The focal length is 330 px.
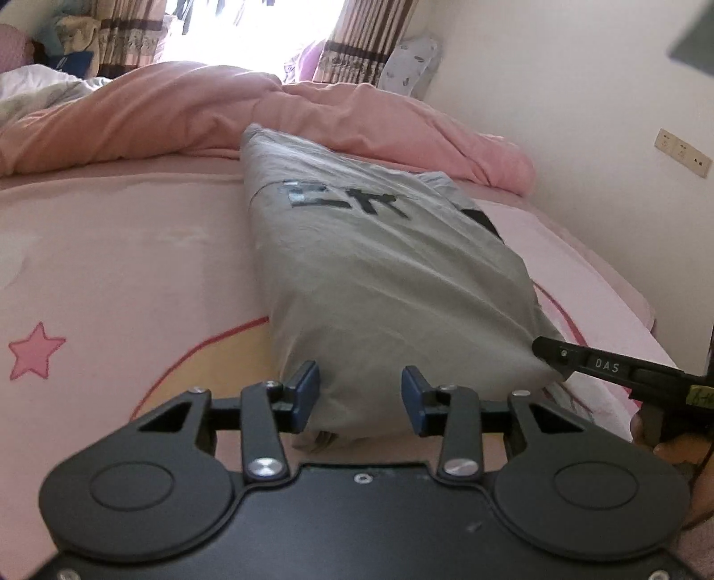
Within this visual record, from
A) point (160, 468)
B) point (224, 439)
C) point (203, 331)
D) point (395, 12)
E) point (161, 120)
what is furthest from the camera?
point (395, 12)

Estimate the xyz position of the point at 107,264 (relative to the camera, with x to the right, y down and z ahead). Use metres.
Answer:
(-0.206, -0.017, 0.206)

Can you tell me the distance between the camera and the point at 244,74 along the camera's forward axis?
20.97 inches

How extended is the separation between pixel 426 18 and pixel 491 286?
263.7cm

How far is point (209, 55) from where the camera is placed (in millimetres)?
2106

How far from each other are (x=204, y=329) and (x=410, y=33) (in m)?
2.639

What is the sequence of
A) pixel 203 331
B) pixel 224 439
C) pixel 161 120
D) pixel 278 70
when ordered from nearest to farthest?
pixel 224 439, pixel 203 331, pixel 161 120, pixel 278 70

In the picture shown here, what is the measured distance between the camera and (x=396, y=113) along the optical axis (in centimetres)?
72.7

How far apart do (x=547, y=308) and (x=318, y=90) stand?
693 mm

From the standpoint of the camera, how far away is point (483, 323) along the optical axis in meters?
0.205

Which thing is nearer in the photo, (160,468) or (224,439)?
(160,468)

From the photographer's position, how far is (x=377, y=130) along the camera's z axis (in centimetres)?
68.2

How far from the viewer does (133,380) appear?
5.92 inches

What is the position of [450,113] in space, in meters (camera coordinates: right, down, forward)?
(0.557, -1.110, 1.855)

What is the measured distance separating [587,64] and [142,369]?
179.8cm

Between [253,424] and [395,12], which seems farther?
[395,12]

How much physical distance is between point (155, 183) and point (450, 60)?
85.29 inches

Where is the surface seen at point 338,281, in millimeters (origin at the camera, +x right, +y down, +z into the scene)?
(-13, -3, 178)

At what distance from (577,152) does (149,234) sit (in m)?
1.574

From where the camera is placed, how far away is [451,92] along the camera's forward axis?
1.812 metres

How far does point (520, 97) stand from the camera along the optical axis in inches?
54.33

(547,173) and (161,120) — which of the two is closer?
(161,120)

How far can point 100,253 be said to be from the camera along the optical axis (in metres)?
0.213
